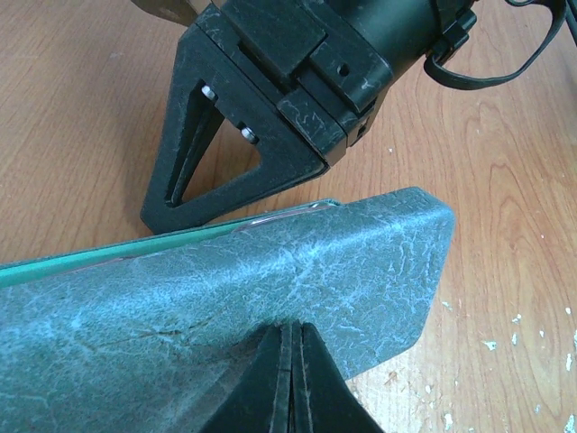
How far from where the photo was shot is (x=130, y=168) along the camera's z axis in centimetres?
17.0

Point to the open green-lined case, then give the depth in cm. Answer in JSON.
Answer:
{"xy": [270, 280], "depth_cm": 8.5}

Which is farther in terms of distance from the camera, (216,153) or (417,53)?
(216,153)

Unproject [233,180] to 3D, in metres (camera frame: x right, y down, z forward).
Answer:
(-0.020, -0.014, 0.133)

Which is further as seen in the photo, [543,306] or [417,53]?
[543,306]

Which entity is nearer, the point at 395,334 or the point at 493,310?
the point at 395,334

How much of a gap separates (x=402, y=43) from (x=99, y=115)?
0.15 meters

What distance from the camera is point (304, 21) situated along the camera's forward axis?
0.09 meters

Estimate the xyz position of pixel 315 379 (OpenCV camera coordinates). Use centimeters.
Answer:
(0.6, 3.0, 6.5)

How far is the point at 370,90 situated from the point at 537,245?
0.667 feet

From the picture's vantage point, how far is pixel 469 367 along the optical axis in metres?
0.17

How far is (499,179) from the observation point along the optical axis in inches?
9.61

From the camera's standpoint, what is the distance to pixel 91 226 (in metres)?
0.15

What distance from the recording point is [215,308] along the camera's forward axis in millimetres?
81

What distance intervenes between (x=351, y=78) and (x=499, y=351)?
0.561 feet

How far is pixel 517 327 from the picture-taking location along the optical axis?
193mm

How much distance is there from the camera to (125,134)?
177mm

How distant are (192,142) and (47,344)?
96 millimetres
